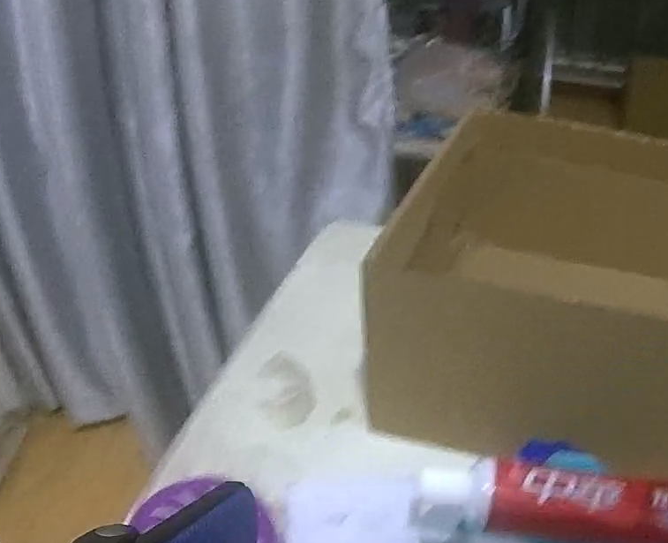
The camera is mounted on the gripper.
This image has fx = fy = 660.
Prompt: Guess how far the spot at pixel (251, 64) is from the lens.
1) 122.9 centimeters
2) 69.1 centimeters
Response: 2)

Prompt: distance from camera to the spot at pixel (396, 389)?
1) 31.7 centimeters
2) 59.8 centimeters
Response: 1)

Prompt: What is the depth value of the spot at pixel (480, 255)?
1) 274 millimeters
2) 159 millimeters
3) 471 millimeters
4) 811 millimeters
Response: 3)

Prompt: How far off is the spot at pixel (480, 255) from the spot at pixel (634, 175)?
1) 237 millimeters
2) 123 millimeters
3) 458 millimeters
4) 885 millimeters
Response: 2)

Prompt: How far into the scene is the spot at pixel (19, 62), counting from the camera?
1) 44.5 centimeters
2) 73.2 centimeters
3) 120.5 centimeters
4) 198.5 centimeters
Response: 2)

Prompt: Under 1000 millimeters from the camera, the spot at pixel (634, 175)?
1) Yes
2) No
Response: 1)

